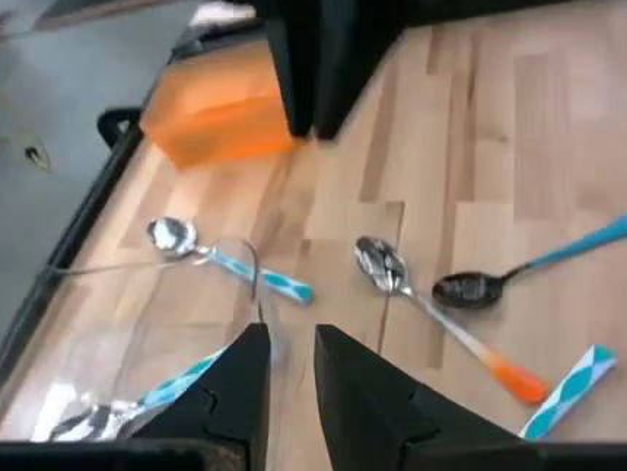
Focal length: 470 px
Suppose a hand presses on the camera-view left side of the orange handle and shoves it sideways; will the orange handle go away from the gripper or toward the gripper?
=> away from the gripper
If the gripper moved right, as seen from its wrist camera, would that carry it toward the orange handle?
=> yes
